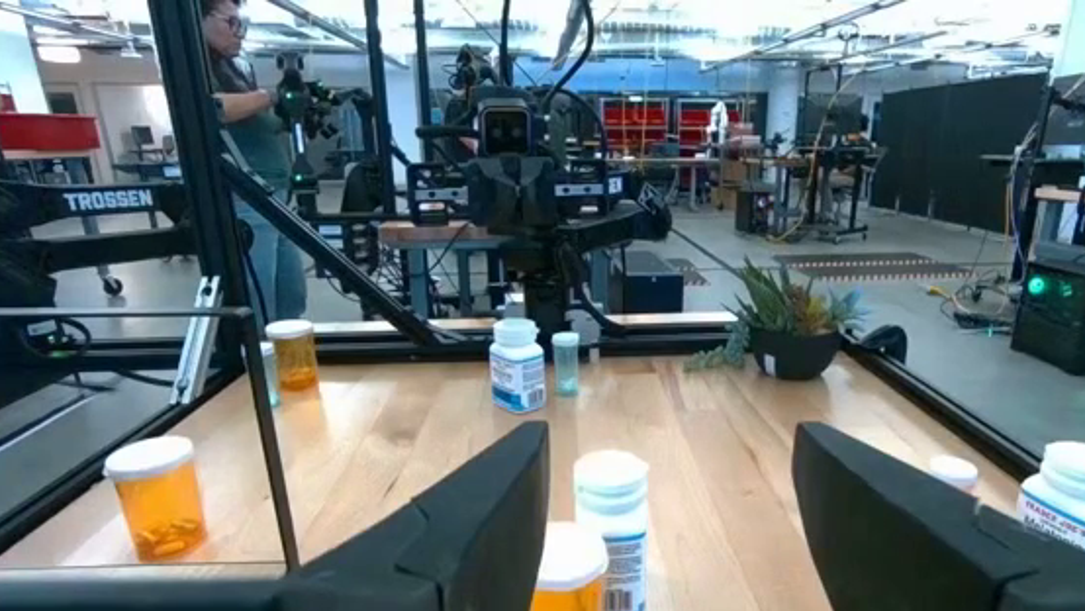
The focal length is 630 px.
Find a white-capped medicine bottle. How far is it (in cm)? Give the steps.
Position in the image: (519, 382)
Endpoints: (490, 366), (543, 364)
Size in pixels = √((543 − 490)² + (366 − 364)²) = 53 px
True size ≈ 5.2 cm
Distance = focal length × true size / size in pixels = 630 × 5.2 / 53 = 61.8 cm
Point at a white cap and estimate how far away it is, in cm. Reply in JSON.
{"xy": [570, 566], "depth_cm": 28.8}
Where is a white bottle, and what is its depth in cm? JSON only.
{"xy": [1076, 508], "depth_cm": 34.2}
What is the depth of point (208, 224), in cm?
69.6
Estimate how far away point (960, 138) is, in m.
4.79
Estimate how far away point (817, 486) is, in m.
0.10
